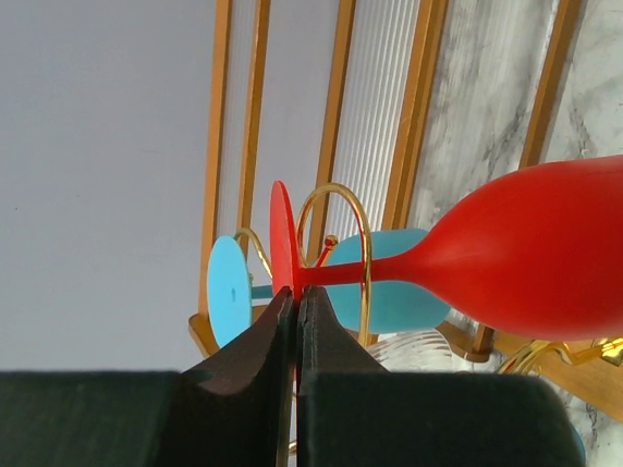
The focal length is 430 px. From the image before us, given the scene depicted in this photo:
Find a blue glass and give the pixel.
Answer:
(229, 291)

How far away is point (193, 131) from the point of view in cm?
56.1

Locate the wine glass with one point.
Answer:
(558, 258)

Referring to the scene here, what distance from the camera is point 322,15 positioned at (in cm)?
57.9

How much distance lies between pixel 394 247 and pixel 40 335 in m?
0.492

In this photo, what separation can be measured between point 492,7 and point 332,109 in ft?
0.713

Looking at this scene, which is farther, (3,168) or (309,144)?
(309,144)

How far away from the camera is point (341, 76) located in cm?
46.9

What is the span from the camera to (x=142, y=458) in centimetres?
2.9

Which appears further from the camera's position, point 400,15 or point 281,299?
point 400,15

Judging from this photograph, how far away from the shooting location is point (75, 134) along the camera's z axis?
1.630 ft

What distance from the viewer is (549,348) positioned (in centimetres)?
29.6

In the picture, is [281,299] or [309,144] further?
[309,144]

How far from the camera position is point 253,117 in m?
0.346

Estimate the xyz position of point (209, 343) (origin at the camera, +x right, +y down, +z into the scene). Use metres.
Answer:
(-0.103, 0.111, 0.432)

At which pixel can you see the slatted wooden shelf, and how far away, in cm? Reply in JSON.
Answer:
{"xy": [422, 84], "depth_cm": 37.1}

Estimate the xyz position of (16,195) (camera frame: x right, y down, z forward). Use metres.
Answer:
(-0.334, -0.043, 0.488)

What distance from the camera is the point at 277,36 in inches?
21.56

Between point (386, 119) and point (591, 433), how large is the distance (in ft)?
1.512

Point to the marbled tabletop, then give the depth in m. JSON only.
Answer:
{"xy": [492, 73], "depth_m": 0.483}

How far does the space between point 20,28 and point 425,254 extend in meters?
0.489
